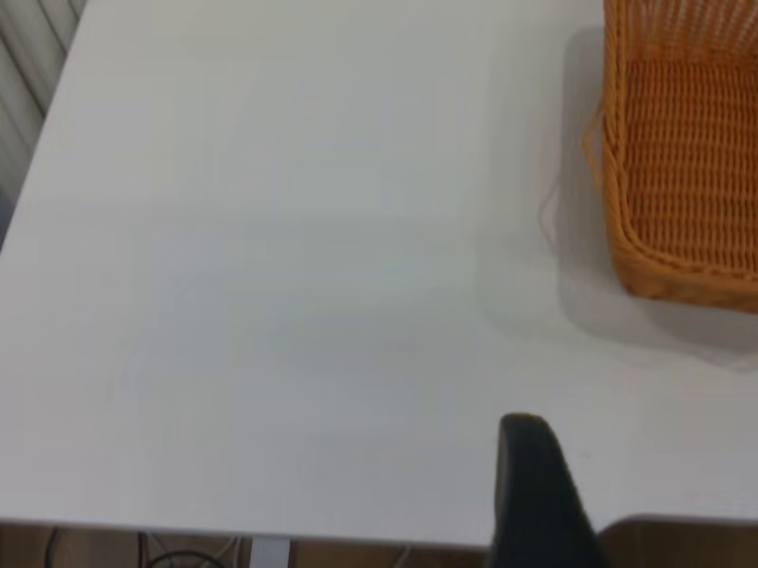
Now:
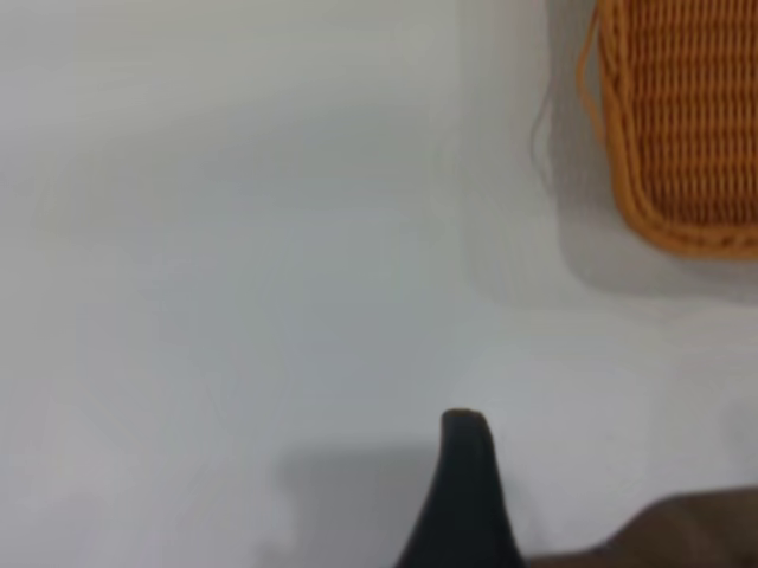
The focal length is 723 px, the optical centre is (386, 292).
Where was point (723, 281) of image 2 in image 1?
[698, 339]
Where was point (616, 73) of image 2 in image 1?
[615, 144]
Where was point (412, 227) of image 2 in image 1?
[433, 263]
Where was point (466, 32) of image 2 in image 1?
[494, 129]
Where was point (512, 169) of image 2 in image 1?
[522, 231]
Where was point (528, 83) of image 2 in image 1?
[541, 171]
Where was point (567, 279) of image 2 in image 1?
[563, 321]
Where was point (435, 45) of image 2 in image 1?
[468, 135]
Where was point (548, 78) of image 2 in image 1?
[558, 170]
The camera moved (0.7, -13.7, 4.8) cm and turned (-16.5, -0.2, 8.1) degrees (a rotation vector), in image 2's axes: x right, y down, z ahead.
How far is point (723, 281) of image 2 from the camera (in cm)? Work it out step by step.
Same point in image 1: (698, 339)
Lens distortion: small
With the camera's turn undone = (698, 339) rotated by (16.5, 0.2, -8.1) degrees = (700, 82)
Shift in y = 82 - 281 = -199 px
Pixels from centre = 82 - 292 = -210 px
Depth = (focal length × move down - pixels from centre × move ahead) / shift = (723 × (-13.7) - (-210) × 4.8) / (-199) = (-9905.1 - (-1008)) / (-199) = -8897.1 / (-199) = 44.7 cm
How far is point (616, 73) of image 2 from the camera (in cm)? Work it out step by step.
Same point in image 1: (615, 144)
Lens distortion: small
With the camera's turn undone = (615, 144) rotated by (16.5, 0.2, -8.1) degrees = (603, -130)
Shift in y = -130 - 73 = -203 px
Pixels from centre = -130 - 292 = -422 px
Depth = (focal length × move down - pixels from centre × move ahead) / shift = (723 × (-13.7) - (-422) × 4.8) / (-203) = (-9905.1 - (-2025.6)) / (-203) = -7879.5 / (-203) = 38.8 cm
